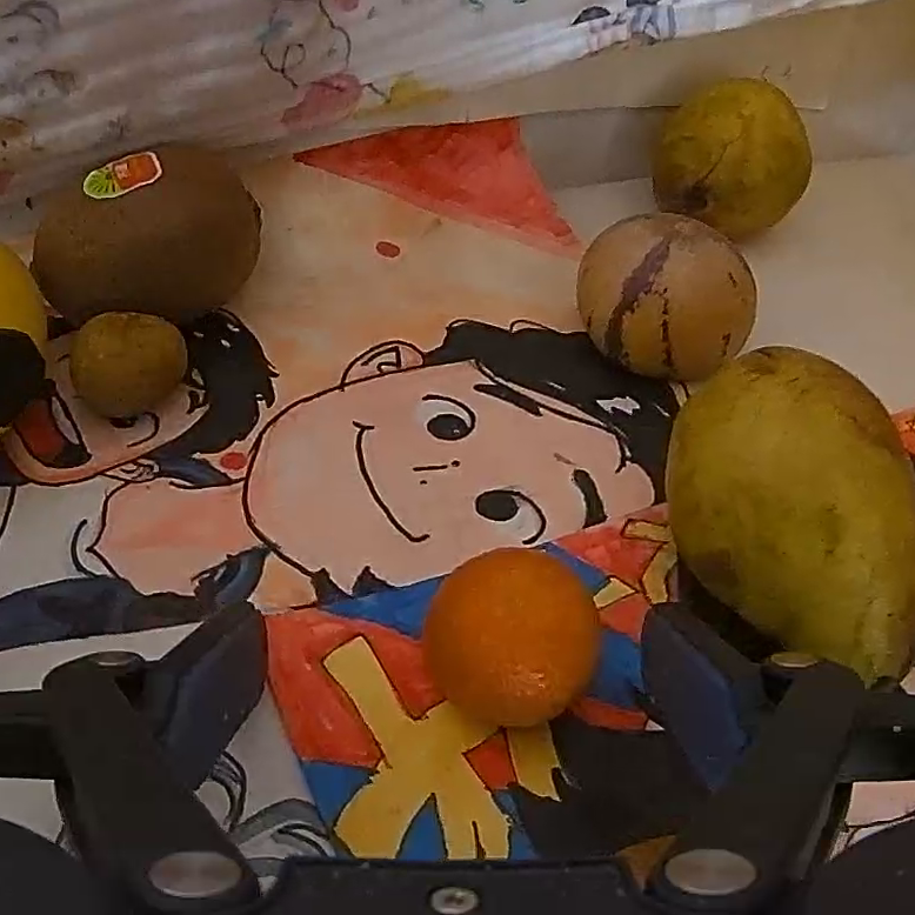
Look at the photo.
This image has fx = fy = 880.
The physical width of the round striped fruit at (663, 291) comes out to 4.9 centimetres.
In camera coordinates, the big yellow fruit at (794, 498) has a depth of 15.4 centimetres.
